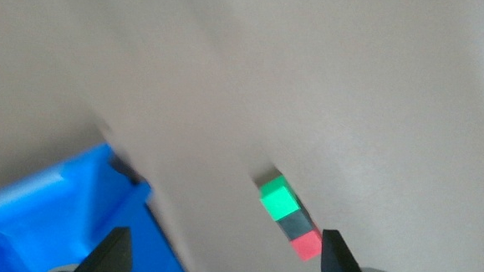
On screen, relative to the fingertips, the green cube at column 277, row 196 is higher.
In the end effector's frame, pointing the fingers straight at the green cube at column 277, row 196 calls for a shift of 44 millimetres to the right and 37 millimetres down.
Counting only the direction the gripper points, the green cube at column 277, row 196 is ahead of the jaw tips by 211 millimetres.
